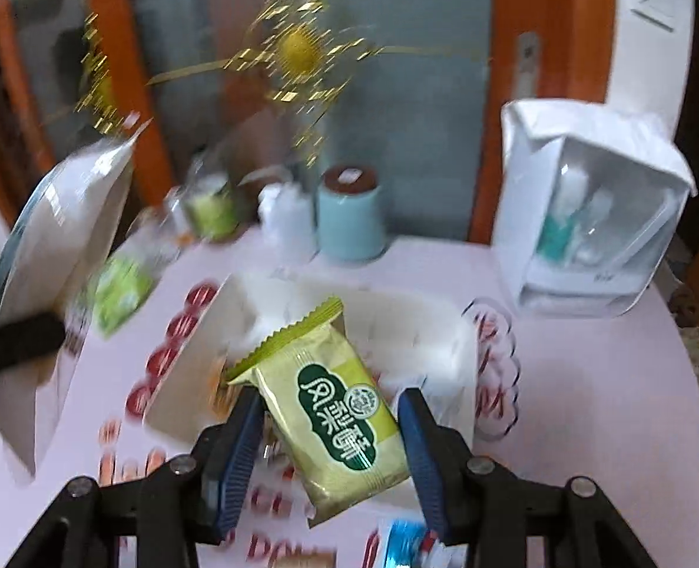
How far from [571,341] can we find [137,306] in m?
0.706

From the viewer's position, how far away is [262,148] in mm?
621

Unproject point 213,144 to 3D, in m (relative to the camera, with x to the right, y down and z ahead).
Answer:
(-0.260, -0.275, 0.626)

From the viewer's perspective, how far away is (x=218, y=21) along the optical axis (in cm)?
45.5

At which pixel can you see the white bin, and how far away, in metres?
(447, 344), 0.452 metres

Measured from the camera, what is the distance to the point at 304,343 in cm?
11.8

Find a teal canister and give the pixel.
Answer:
(350, 215)

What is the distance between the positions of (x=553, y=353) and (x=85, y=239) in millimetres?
529

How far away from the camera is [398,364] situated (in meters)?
0.449

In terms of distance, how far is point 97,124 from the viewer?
63.5cm

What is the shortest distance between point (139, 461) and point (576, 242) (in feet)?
2.081

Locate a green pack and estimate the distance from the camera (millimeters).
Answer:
(335, 415), 108 millimeters

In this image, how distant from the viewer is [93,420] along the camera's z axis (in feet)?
1.261

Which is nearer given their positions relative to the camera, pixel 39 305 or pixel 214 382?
pixel 39 305

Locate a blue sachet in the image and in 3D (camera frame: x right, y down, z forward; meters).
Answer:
(403, 557), at (0.054, 0.251, 0.261)

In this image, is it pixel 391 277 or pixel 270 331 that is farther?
pixel 391 277

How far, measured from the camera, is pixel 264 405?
4.36 inches

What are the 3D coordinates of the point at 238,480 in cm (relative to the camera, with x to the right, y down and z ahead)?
(-2.9, 5.1, 8.1)

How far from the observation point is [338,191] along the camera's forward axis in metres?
0.526

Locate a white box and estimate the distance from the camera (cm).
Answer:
(589,221), 39.4 cm

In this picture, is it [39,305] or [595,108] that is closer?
[39,305]
